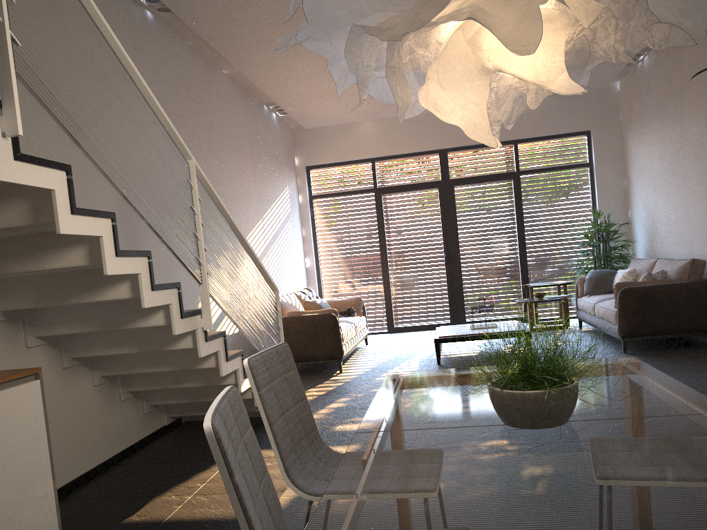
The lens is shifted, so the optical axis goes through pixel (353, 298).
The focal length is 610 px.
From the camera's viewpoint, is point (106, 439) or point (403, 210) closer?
point (106, 439)

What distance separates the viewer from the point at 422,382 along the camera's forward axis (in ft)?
7.68

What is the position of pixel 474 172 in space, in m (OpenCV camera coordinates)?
(1.96, -2.03, 9.87)

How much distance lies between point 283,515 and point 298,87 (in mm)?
6748

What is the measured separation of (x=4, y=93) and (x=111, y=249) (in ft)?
2.63

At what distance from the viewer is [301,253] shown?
9.98m

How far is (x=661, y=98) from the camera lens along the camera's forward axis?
7.59 meters

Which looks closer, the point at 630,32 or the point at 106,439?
the point at 630,32

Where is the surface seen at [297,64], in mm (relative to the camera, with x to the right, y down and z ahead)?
(-612, -2548, 6650)

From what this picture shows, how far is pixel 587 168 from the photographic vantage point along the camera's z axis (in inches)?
378

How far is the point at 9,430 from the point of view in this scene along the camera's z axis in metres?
2.39

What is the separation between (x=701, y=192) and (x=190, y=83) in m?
5.54

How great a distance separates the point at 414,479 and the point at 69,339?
121 inches

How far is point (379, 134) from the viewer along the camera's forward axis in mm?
9893

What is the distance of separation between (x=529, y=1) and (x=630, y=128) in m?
8.72

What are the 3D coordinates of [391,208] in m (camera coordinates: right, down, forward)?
(0.63, -1.50, 10.12)

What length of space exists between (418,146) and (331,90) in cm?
247

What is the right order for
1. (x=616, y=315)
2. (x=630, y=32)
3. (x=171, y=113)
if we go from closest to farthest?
(x=630, y=32) < (x=171, y=113) < (x=616, y=315)

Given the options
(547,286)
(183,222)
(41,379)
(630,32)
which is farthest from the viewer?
(547,286)

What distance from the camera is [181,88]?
19.2 ft

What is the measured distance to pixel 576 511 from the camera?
1.09 m

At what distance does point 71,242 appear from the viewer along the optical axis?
108 inches

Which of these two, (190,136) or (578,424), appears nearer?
(578,424)
